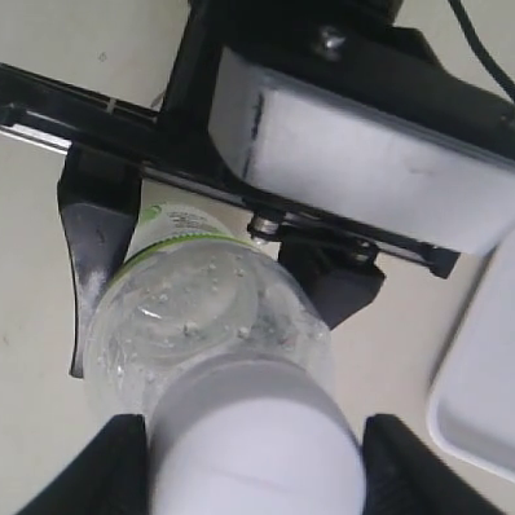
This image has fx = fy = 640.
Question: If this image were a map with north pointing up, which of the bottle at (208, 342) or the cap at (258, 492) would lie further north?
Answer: the bottle

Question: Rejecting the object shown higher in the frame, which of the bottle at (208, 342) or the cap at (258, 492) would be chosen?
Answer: the cap

